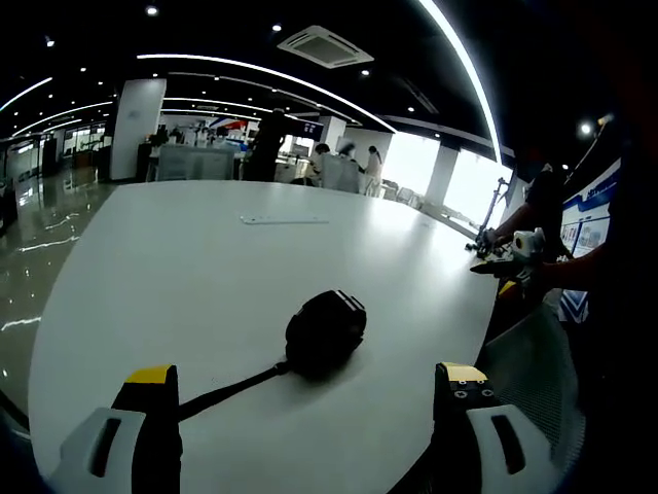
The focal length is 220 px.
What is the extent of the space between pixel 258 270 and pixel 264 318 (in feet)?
0.378

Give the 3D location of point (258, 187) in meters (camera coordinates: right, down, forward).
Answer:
(-0.268, -0.338, 0.944)

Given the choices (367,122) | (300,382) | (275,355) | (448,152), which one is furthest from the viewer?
(367,122)

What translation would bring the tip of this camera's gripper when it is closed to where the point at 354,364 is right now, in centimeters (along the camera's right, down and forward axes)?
(4.2, 6.6, 12.3)

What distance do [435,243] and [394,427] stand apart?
850 millimetres

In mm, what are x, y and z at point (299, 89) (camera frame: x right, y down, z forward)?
(-441, -4506, 4393)

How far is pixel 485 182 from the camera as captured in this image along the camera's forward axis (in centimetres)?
391.0

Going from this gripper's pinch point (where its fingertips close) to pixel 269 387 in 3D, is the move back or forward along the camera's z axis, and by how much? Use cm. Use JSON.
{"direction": "forward", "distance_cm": 7.4}

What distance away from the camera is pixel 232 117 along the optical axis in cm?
545.9

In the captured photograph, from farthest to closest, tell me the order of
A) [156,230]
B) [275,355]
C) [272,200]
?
[272,200]
[156,230]
[275,355]

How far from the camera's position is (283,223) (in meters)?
0.591

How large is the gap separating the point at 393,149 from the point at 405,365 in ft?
23.118

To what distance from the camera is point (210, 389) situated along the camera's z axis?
16.6cm

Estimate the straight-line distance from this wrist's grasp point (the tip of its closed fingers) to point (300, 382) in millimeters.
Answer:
114

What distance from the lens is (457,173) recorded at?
4495 mm

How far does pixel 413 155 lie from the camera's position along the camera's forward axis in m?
5.393

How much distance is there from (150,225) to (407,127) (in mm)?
7072

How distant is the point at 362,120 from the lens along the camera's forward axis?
19.516 feet

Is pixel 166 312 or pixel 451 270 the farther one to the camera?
pixel 451 270

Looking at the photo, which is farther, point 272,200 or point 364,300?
point 272,200

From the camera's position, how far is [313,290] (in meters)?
0.354

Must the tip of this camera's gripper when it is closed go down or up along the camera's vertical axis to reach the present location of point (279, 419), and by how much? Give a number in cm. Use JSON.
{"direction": "down", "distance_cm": 8.8}

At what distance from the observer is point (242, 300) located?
293 millimetres

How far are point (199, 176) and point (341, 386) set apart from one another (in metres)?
1.255

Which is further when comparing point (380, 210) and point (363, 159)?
point (363, 159)

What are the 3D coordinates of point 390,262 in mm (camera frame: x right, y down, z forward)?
(186, 5, 530)

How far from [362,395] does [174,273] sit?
0.322m
